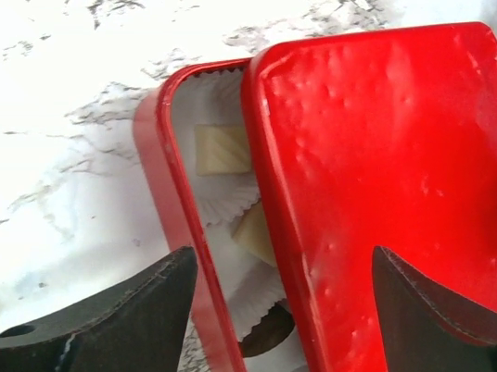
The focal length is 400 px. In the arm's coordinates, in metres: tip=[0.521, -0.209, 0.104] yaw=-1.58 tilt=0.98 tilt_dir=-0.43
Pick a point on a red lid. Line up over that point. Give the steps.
Red lid: at (378, 121)
Spot straight below the gripper: (222, 240)
Offset right in the picture ≈ 0.055 m
Offset up in the picture ≈ 0.057 m
Picture right, in the arm's axes = (cos(yaw), sin(yaw)) = (cos(-1.58), sin(-1.58)) = (-0.009, -1.000)
Picture up, in the arm's axes = (-sin(yaw), cos(yaw)) = (1.000, -0.009)
Move = offset right * picture right + offset up * picture up = 0.055 * (-0.009, -1.000) + 0.057 * (1.000, -0.009) = (0.057, -0.056) m
Target = tip + move = (0.521, -0.209) + (0.057, -0.056) = (0.578, -0.265) m
Distance to move = sqrt(0.057^2 + (-0.056)^2) = 0.080 m
Lined up before moving (within 0.02 m)? 0.080 >= 0.02, so no
